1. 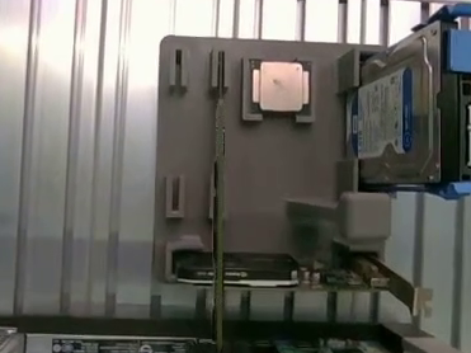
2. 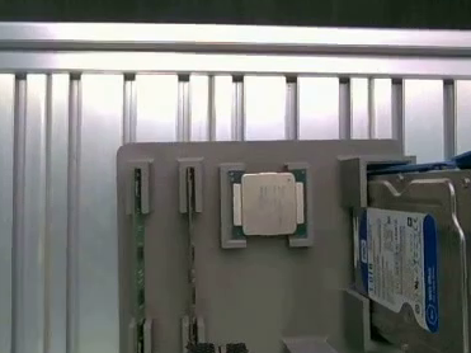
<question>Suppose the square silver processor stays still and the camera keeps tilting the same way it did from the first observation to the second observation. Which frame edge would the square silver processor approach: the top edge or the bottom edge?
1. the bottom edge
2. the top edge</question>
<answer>1.</answer>
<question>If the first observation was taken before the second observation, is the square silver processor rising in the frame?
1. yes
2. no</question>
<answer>2.</answer>
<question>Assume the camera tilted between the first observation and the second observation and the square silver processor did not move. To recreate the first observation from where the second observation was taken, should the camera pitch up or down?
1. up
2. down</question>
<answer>2.</answer>
